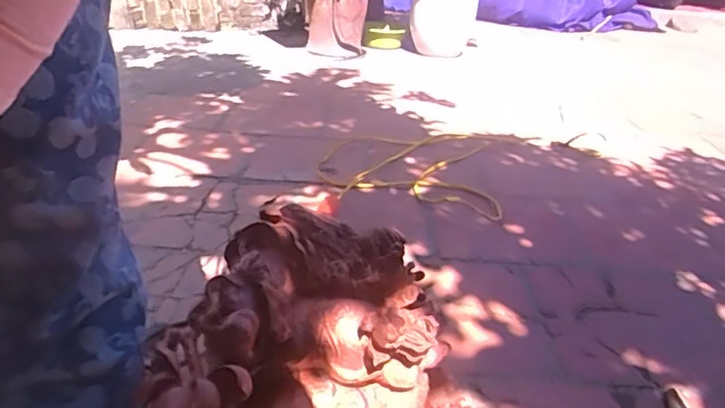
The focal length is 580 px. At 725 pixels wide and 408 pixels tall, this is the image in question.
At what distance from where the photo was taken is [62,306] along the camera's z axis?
391 millimetres

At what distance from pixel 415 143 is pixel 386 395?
1.226 m

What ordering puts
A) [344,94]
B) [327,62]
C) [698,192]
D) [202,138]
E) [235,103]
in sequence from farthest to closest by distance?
[327,62], [344,94], [235,103], [202,138], [698,192]

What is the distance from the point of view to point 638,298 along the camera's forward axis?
1.089 meters

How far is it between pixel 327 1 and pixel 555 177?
4.528 feet

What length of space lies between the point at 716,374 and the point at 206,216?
99.4 centimetres

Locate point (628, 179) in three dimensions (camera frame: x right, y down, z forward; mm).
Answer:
(701, -65, 1536)

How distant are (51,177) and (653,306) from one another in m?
1.020

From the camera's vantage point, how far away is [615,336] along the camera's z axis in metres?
0.965

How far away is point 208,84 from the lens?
7.269 feet

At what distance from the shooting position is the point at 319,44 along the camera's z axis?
8.605 feet

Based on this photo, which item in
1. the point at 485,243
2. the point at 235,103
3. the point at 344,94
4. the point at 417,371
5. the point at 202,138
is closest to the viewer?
the point at 417,371

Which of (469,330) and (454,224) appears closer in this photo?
(469,330)

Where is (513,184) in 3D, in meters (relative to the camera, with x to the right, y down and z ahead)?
(0.392, -0.050, 1.512)

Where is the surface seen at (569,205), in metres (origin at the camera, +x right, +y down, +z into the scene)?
(0.500, 0.003, 1.411)

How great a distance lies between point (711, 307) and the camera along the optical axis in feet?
3.367

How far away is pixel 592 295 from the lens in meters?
1.047

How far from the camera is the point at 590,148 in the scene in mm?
1693

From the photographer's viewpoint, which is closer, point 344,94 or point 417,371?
point 417,371

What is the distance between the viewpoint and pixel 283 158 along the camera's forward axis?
1551 mm

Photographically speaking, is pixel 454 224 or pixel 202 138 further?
pixel 202 138

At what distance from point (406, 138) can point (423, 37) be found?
3.293 feet

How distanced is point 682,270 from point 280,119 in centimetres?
119.6
